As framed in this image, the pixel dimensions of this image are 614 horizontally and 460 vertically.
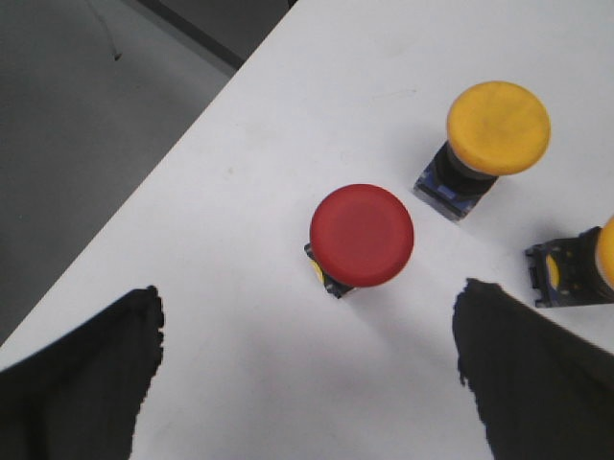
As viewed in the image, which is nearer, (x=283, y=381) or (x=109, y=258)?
(x=283, y=381)

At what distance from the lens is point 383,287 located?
0.24 meters

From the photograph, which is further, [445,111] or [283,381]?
[445,111]

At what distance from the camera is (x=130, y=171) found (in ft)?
3.48

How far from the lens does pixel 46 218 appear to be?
1.04m

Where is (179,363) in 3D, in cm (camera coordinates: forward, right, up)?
(23.6, -6.4, -7.8)

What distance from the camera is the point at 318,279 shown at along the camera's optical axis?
243 mm

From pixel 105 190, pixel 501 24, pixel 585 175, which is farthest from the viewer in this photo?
pixel 105 190

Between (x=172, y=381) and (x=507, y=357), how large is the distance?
0.19 m

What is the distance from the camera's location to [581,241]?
197 mm

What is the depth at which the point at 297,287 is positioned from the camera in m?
0.24

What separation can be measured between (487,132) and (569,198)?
100mm

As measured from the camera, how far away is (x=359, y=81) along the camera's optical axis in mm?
270

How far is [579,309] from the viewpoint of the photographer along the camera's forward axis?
0.769ft

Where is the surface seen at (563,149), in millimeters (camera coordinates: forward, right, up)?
(254, 137, 32)

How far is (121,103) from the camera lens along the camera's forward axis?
3.630 ft

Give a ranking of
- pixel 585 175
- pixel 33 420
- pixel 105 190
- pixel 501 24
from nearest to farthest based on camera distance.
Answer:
1. pixel 33 420
2. pixel 585 175
3. pixel 501 24
4. pixel 105 190

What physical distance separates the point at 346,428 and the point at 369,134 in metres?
0.15

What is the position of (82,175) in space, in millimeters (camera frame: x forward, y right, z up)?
(1063, -504, 74)

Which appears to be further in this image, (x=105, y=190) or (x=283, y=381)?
(x=105, y=190)

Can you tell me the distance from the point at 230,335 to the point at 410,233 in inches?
4.51

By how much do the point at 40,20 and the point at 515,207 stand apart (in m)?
1.29

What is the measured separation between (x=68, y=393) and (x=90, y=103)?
1173 mm
